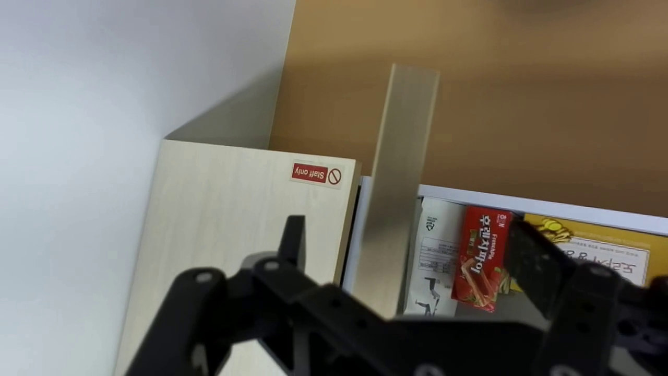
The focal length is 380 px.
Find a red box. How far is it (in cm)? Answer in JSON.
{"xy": [478, 272], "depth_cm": 49.3}
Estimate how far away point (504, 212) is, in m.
0.483
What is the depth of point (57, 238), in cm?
71.8
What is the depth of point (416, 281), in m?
0.551
